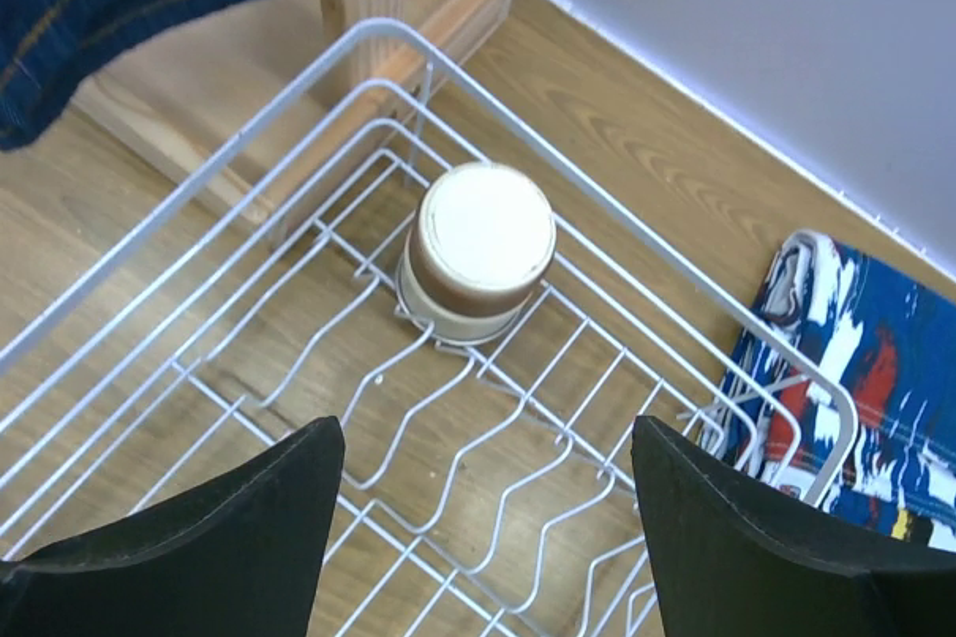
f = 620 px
how far sideways is the blue-red patterned cloth seen at x=925, y=369 from the tool tip
A rough figure will do. Right by 275 millimeters.
How far does the camera sit from the blue-red patterned cloth seen at x=925, y=369? A rough figure will do. ~396 millimeters.
